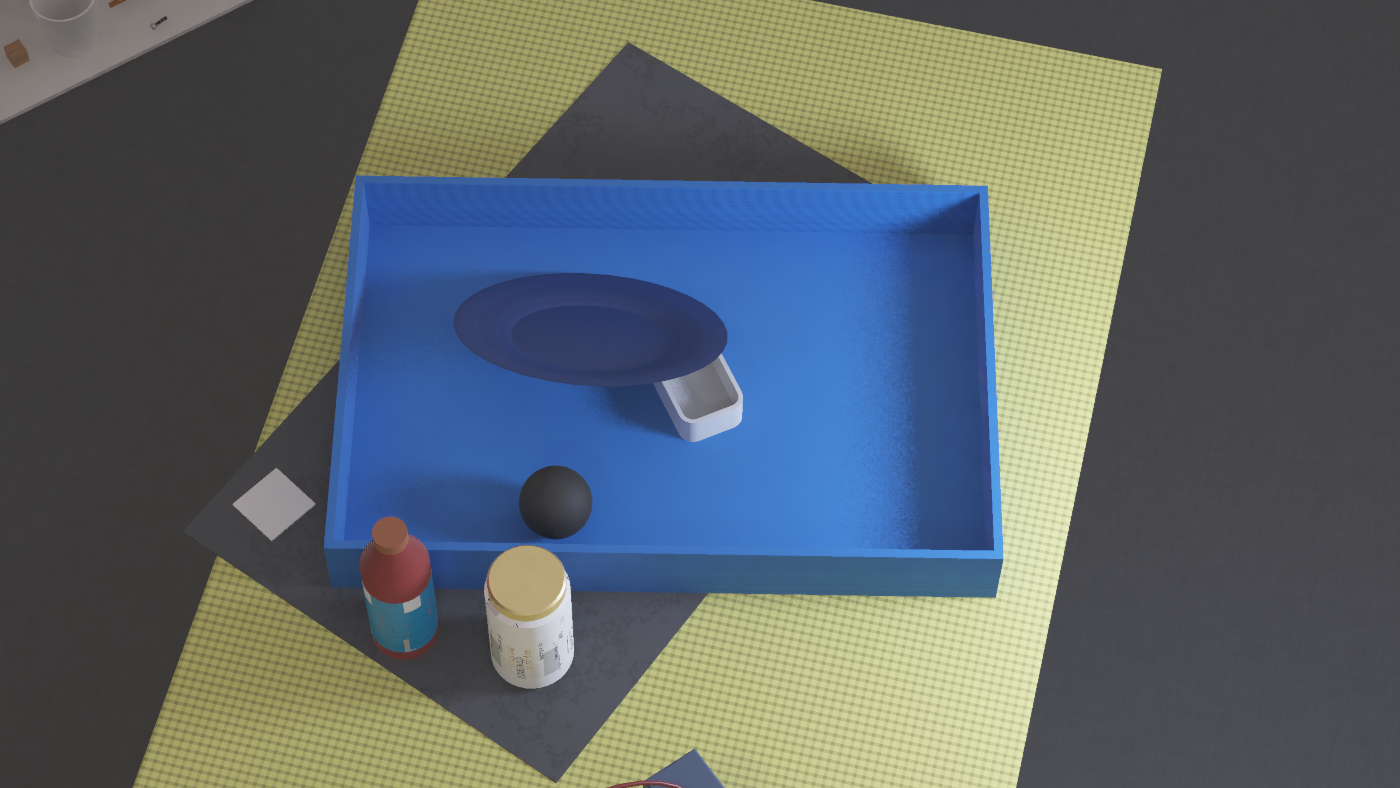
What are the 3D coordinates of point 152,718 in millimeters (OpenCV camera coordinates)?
(-635, 377, 3580)

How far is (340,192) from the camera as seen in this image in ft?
12.997

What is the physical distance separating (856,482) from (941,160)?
377 millimetres

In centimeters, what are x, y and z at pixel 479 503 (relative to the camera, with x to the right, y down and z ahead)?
(-20.2, 10.0, 282.7)

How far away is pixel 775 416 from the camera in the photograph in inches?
113.31

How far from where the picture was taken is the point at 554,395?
2.887 metres

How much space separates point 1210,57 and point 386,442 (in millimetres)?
1637

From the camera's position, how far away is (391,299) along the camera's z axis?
2940mm

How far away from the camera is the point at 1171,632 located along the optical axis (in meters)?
3.650

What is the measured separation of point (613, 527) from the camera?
281.6 cm

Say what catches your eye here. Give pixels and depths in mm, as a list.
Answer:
- jar (529, 616): 2615 mm
- tile (274, 504): 2826 mm

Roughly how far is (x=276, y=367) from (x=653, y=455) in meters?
1.087

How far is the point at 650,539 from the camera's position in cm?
281.0

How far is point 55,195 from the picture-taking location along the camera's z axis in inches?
155.70

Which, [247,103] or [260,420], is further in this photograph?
[247,103]

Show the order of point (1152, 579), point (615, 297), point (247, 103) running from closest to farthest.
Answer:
point (615, 297) < point (1152, 579) < point (247, 103)

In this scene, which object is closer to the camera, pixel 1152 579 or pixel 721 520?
pixel 721 520

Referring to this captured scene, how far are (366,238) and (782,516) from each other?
1.615 feet
